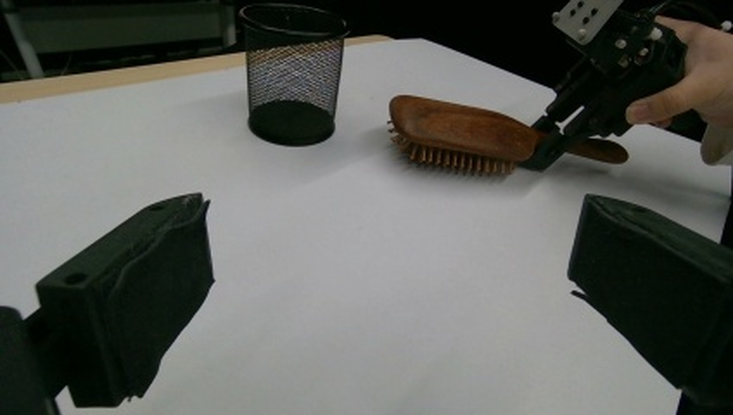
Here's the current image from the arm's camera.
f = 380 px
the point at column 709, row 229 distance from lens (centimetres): 34
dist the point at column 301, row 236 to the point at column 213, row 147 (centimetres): 13
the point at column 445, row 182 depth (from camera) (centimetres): 33
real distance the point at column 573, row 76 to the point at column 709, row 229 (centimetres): 19
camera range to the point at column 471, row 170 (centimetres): 34
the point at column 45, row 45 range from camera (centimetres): 122
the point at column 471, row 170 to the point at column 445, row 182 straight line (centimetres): 3
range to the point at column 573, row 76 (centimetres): 35
